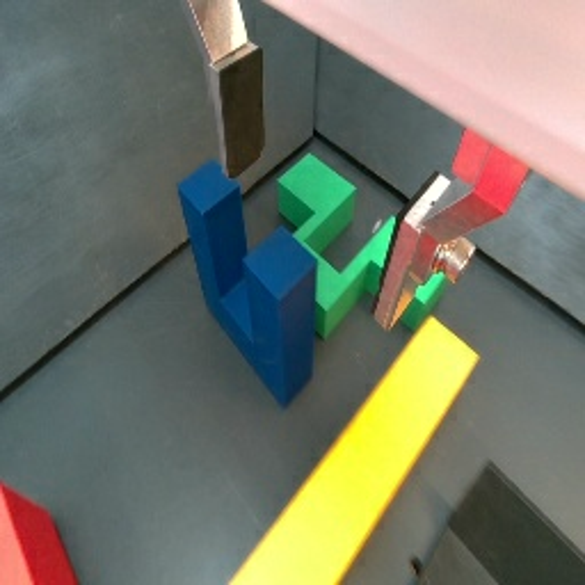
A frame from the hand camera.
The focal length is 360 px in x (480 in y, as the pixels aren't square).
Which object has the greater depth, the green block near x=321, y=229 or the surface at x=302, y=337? The green block near x=321, y=229
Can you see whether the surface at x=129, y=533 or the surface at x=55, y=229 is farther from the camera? The surface at x=55, y=229
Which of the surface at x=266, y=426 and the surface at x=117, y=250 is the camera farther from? The surface at x=117, y=250
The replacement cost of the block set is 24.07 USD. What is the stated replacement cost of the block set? The stated replacement cost of the block set is 24.07 USD.
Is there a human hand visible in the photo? No
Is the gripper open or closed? Open
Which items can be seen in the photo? Blue, green, yellow and red blocks, gripper fingers, grey walls and floor
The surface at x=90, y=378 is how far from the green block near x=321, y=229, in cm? 21.0 centimeters
